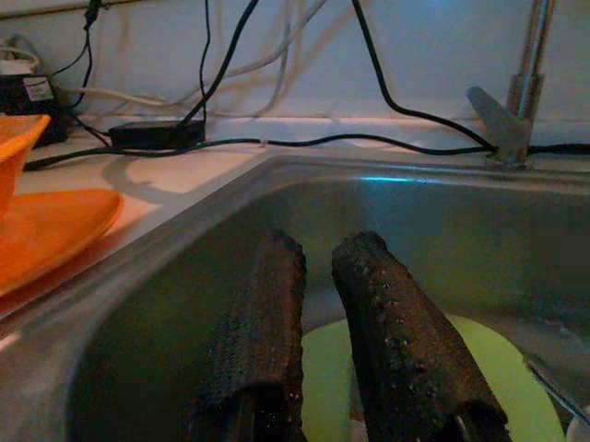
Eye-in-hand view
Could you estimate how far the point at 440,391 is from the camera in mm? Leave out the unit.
55

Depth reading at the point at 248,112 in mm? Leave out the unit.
519

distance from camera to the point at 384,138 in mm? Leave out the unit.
449

